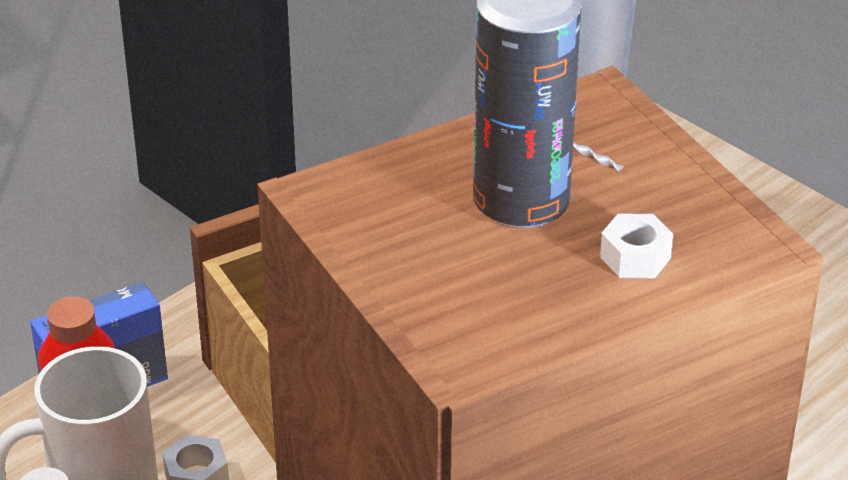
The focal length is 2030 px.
From the can seen at (525,109), how far is the nut seen at (636,245)? Measure in m. Tell me briefly.
Answer:
Close to 0.103 metres.
depth from camera for the spot at (230,250)
Measure in m. Tell me briefly.
Answer:
It's 1.345 metres away.
Tell me how far it is between the spot at (776,255) and the spot at (489,354). Measure in m. Tell me briefly.
Answer:
Best guess: 0.173 metres.
What's the camera depth reading for the nut seen at (636,245)? Measure in m. Tell me briefly.
Answer:
It's about 1.082 metres away.
Could you check if the can seen at (525,109) is closer to the camera than 1.5 metres? Reply YES or NO.
Answer:
YES
Okay, the spot at (389,74) versus the spot at (489,354): which one's closer to the camera? Tell me briefly.
Answer:
It's the spot at (489,354).
Between the spot at (108,330) and the spot at (414,199), which is nearer the lens? Tell me briefly.
Answer:
The closer one is the spot at (414,199).
